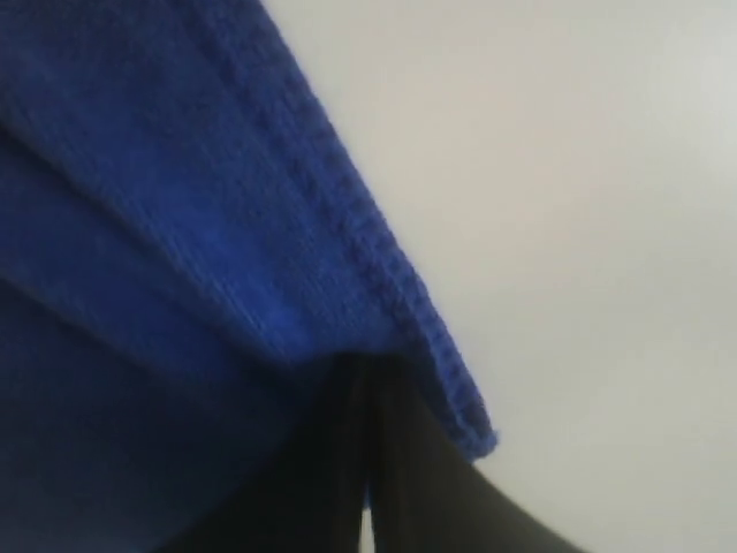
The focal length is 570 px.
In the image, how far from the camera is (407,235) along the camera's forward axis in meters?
0.115

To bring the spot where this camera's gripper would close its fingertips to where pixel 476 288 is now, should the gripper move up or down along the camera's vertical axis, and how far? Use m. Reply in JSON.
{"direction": "up", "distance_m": 0.024}

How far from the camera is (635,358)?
129 millimetres

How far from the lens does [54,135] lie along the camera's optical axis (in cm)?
9.1

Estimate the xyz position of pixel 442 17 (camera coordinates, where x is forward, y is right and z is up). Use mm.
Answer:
(101, 13, 42)

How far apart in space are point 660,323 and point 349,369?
0.234 feet

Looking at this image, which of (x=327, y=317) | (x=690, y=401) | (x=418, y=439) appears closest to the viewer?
(x=418, y=439)

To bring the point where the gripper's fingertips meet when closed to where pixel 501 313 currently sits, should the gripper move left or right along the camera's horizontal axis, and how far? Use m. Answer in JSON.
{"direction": "right", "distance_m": 0.030}

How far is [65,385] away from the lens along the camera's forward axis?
0.357ft

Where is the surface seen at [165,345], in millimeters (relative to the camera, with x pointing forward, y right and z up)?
(106, -38, -17)

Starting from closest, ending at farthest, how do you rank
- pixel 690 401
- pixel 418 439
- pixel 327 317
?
pixel 418 439
pixel 327 317
pixel 690 401

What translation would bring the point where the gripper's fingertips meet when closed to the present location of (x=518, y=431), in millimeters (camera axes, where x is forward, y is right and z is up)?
(14, 36, -10)

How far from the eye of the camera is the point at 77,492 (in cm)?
11.6

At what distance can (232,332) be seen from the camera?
0.106 metres

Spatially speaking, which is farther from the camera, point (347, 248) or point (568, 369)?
point (568, 369)

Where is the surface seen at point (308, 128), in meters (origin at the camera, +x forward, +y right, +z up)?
(0.098, -0.010, 0.021)

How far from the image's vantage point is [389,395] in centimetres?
9.8

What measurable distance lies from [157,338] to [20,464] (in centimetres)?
4.0

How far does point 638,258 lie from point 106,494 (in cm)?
12.1

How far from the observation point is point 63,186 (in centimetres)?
9.6

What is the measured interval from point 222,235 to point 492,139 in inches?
2.13

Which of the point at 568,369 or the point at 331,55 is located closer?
the point at 331,55

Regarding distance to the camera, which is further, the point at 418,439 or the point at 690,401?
the point at 690,401

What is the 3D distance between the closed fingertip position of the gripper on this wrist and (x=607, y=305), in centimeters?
5.7

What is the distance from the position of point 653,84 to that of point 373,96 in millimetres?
54

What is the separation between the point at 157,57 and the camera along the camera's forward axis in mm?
92

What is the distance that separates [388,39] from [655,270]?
0.074 m
